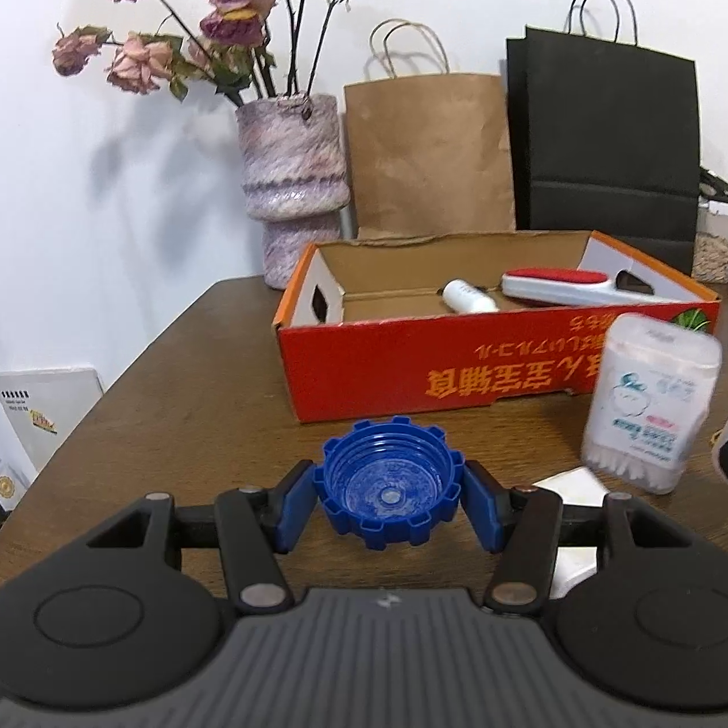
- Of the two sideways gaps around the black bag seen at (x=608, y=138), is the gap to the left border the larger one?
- yes
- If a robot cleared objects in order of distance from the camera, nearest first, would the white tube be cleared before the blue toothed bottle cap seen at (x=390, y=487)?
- no
